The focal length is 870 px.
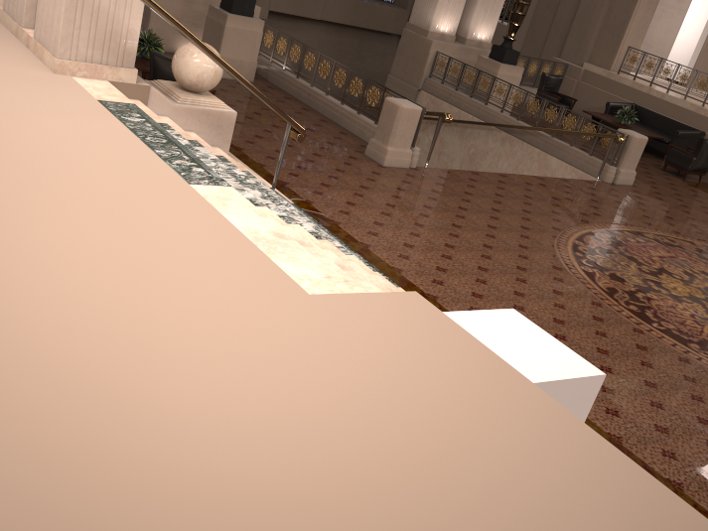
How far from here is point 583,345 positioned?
7750mm

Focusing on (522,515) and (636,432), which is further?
(636,432)

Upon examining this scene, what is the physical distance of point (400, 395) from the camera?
13.0 ft

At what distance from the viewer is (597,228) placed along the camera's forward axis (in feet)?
38.2

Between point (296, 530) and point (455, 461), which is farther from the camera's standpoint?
point (455, 461)

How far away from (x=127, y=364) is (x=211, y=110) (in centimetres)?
530

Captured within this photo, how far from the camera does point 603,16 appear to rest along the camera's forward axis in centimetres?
2040

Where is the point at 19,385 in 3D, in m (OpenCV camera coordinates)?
(-1.25, 0.45, 3.21)

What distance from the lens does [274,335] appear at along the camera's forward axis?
415 cm

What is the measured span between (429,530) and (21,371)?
65.2 inches

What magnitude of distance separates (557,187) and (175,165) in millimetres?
8285

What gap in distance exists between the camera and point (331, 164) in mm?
10980

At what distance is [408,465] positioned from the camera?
344 cm

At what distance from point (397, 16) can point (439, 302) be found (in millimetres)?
18935

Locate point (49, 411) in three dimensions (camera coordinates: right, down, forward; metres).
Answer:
(-1.11, 0.53, 3.11)

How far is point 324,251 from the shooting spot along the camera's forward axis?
20.1ft

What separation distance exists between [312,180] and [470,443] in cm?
670

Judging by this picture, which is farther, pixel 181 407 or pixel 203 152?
pixel 203 152

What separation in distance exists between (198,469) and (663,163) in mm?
16278

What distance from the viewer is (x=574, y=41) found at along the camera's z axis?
68.6 ft

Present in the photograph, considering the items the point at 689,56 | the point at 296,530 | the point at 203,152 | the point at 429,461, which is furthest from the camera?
the point at 689,56

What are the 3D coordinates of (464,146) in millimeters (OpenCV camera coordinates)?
(2092, -2254, 16974)

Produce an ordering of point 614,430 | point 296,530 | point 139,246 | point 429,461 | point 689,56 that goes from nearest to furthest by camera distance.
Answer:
1. point 296,530
2. point 429,461
3. point 139,246
4. point 614,430
5. point 689,56
